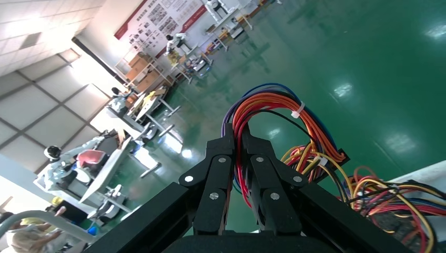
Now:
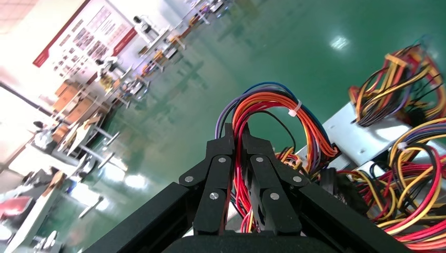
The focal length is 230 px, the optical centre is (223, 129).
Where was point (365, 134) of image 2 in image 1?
out of view
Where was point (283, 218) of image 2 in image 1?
on the gripper
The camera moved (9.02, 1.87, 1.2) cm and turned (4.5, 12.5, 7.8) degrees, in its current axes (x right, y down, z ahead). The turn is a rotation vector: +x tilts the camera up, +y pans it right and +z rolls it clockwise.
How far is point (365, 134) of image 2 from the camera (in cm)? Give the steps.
Match in image 1: out of view, so can't triangulate
Depth by eye ≈ 29.1 cm
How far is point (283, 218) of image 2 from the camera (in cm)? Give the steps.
Match in image 1: it moves with the camera, so can't triangulate
Depth by eye ≈ 8.4 cm
